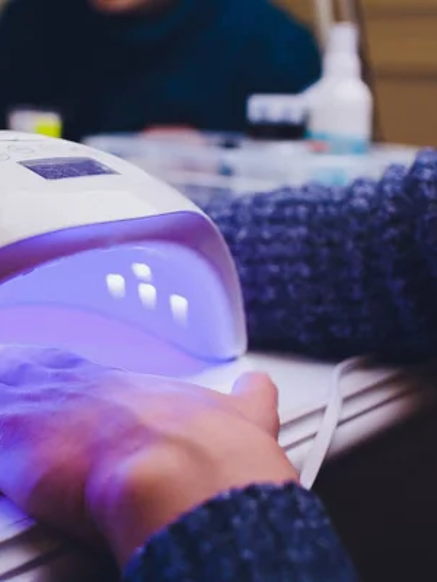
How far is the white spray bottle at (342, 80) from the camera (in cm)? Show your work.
Endpoints: (335, 23), (346, 153)
Real size ~ 13.9 cm
Size in the image = sqrt((346 - 335)**2 + (153 - 23)**2) = 130 px
Focal length ~ 830 px
Depth = focal length * real size / size in the image = 830 * 13.9 / 130 = 88.7 cm
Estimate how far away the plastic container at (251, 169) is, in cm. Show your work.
Endpoints: (84, 142), (416, 155)
Real size ~ 33.4 cm
Size in the image = sqrt((416 - 84)**2 + (155 - 142)**2) = 332 px
Depth = focal length * real size / size in the image = 830 * 33.4 / 332 = 83.5 cm
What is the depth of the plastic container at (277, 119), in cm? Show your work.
Endpoints: (246, 116), (307, 116)
Real size ~ 6.8 cm
Size in the image = 307 - 246 = 61 px
Depth = focal length * real size / size in the image = 830 * 6.8 / 61 = 92.5 cm
